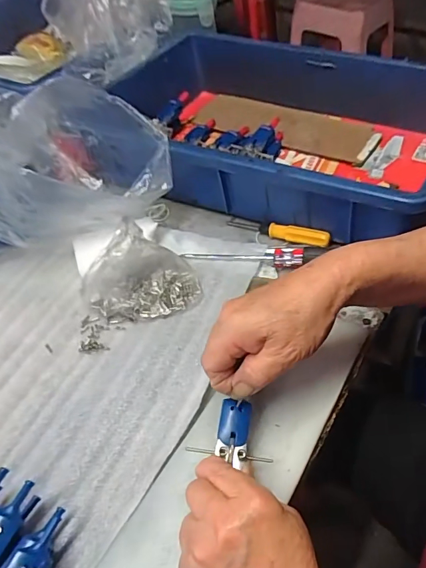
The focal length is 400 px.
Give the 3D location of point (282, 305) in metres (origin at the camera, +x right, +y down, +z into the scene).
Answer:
(0.044, 0.016, 0.246)

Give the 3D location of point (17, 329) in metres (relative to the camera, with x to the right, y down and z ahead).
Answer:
(-0.178, 0.054, 0.424)

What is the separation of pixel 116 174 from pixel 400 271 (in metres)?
0.39

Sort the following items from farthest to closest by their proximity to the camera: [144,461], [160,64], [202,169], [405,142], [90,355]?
[160,64]
[405,142]
[202,169]
[90,355]
[144,461]

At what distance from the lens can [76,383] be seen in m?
0.36

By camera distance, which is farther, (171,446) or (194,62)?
(194,62)

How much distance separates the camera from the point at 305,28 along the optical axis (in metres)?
1.79

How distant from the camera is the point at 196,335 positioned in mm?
381

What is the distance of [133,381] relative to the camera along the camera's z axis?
35.3 centimetres

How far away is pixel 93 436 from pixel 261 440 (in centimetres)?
13.5

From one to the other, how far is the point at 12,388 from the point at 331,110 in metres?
0.56

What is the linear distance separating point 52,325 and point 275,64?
0.48 meters

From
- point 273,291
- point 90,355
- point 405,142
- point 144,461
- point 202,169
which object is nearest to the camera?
point 273,291

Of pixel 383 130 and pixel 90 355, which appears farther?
pixel 383 130

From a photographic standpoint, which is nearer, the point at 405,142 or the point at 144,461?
the point at 144,461

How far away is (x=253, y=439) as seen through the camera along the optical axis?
0.28 metres

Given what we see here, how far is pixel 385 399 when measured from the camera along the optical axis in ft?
3.16

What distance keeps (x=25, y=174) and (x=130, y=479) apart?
10.75 inches

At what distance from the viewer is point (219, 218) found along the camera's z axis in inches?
20.44

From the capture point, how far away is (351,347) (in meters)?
0.33

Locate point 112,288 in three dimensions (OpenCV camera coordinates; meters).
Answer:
(-0.090, 0.015, 0.421)

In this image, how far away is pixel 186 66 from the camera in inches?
27.35

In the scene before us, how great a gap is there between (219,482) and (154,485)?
0.07m
